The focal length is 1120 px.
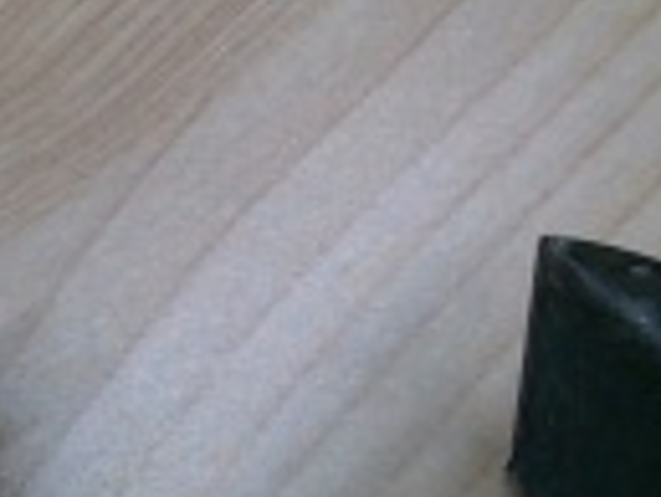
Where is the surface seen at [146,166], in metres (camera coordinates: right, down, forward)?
(-0.021, -0.009, 0.123)

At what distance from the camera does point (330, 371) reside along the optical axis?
4.46 inches

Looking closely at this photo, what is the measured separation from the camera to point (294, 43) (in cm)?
13.5

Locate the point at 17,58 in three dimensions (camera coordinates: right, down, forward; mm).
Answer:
(-37, -22, 127)

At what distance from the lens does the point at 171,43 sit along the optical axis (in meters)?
0.132

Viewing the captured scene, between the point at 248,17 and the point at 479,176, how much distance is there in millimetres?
34

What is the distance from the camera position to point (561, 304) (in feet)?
0.297

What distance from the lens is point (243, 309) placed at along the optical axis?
0.115 metres

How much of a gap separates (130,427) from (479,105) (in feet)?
0.185

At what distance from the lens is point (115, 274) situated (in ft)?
0.377

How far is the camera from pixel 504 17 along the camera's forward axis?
0.142m

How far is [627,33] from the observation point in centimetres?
14.3

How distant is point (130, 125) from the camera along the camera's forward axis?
0.125 meters

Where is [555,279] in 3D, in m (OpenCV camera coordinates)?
(0.017, 0.003, 0.092)
